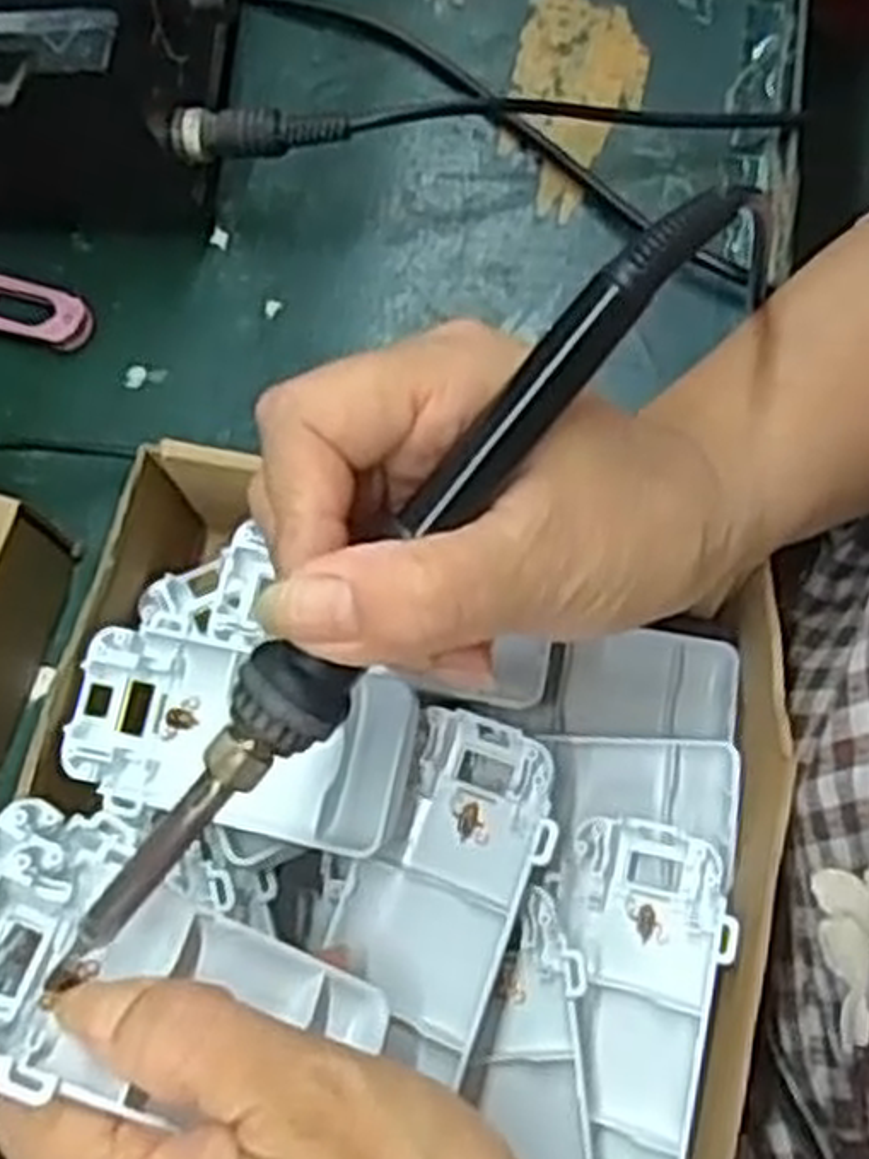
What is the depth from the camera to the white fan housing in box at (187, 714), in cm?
34.4
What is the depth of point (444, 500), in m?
0.257
